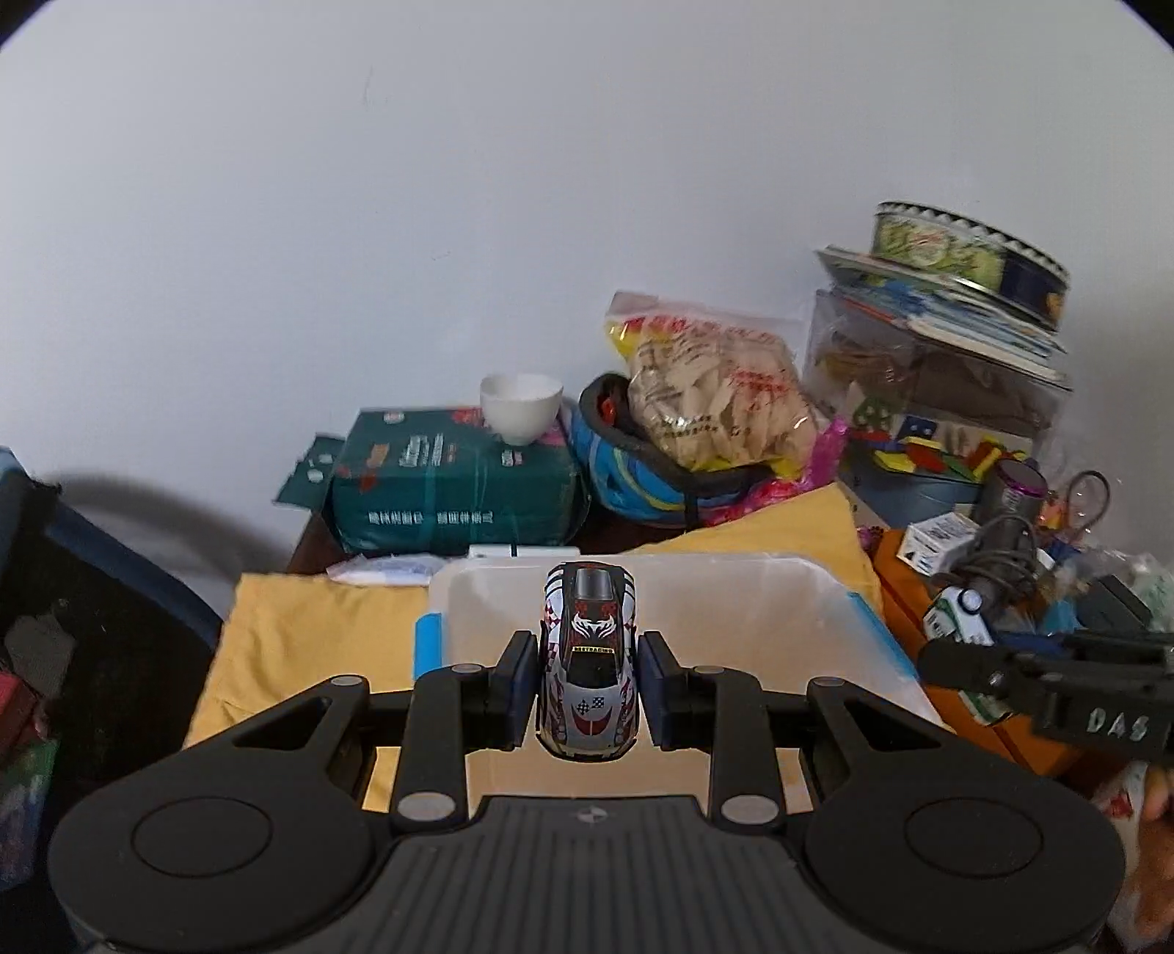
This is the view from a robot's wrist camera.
Depth of the white cup from the viewer?
(A) 58.0 cm
(B) 113.1 cm
(C) 220.7 cm
(D) 29.7 cm
A
Between the green box near (413, 481) and the white plastic bin, which is nearer the lens?
(A) the green box
(B) the white plastic bin
B
Would a 15 cm slot accommodate the white cup widthwise?
(A) Yes
(B) No
A
